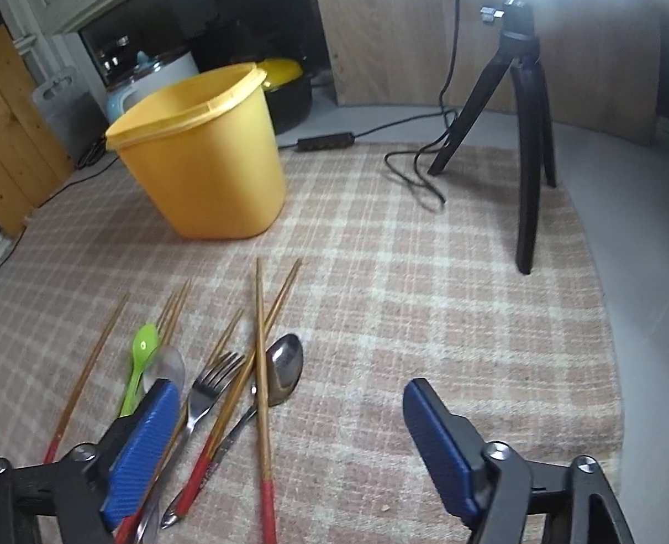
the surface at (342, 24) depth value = 39.5cm
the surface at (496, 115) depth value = 42.4cm
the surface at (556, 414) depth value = 17.1cm
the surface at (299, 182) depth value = 36.5cm
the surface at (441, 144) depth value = 38.0cm
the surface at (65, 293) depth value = 31.9cm
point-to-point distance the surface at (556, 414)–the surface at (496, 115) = 41.7cm
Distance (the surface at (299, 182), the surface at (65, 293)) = 31.6cm
